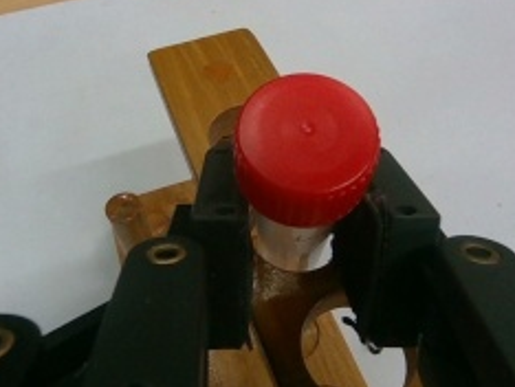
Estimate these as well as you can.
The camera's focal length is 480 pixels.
The width across the red cap works out to 1.8 cm.
